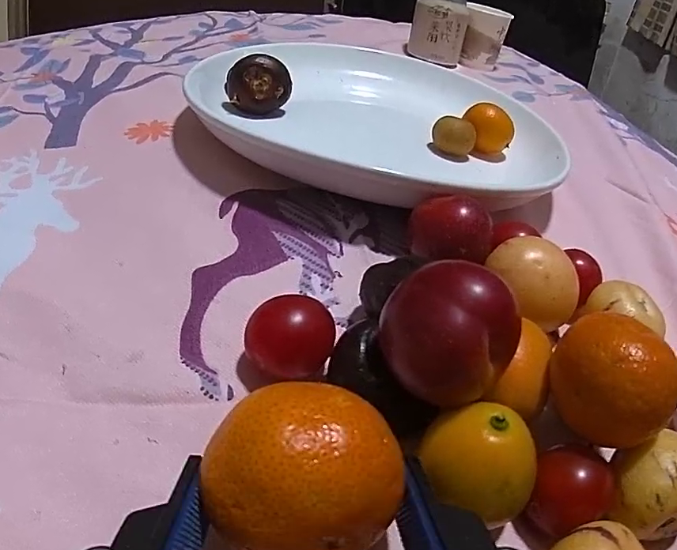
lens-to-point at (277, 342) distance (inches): 5.9
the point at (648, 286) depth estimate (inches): 9.9
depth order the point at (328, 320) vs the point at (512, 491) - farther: point at (328, 320)
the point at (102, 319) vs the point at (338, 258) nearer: point at (102, 319)
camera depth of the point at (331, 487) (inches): 3.4
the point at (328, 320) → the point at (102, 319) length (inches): 3.4
